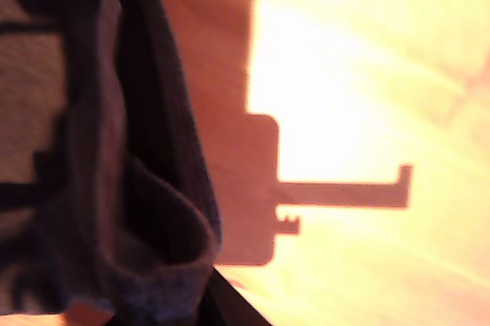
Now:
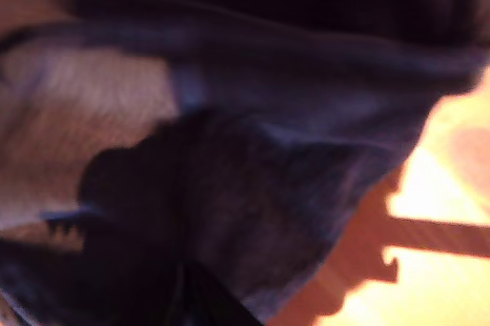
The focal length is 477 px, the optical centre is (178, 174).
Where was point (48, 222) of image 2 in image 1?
out of view
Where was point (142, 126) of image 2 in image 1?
out of view
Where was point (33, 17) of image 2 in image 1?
out of view
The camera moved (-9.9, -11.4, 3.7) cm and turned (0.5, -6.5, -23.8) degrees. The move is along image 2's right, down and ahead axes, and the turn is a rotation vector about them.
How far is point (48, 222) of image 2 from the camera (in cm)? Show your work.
Same point in image 1: out of view, so can't triangulate
Estimated depth: about 18.2 cm
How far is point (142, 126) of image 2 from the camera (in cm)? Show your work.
Same point in image 1: out of view, so can't triangulate
Estimated depth: about 17.1 cm
